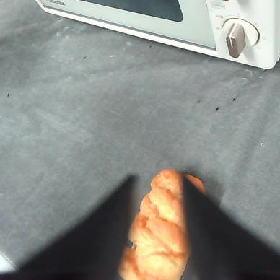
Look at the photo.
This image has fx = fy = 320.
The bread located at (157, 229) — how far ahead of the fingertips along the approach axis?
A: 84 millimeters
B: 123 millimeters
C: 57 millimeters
B: 123 millimeters

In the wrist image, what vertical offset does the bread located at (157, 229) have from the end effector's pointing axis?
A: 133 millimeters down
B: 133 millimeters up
A: 133 millimeters down

